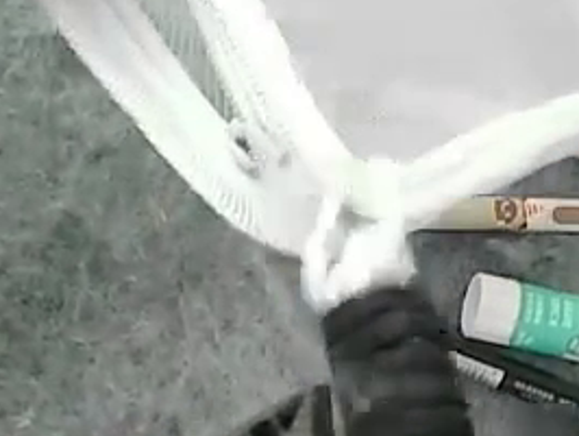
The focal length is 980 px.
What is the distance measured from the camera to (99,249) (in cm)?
29.3

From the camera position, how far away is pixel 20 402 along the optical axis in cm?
27.5

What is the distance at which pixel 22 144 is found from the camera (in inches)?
11.91

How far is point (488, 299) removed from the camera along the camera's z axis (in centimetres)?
28.3

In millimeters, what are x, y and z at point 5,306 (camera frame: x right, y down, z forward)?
(-78, 25, 284)

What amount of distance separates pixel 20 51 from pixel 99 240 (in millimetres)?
65

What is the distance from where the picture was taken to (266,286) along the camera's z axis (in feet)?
0.965

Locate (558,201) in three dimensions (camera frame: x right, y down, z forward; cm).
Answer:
(8.6, -0.6, 31.0)

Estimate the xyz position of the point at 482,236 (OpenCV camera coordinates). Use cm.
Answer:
(6.1, 0.6, 30.8)

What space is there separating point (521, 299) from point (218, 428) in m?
0.095

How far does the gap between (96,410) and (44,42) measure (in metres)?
0.115

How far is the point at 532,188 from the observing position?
1.036 ft

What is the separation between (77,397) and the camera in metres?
0.277

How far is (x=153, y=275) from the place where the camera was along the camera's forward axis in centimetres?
29.2

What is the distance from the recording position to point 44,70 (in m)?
0.312
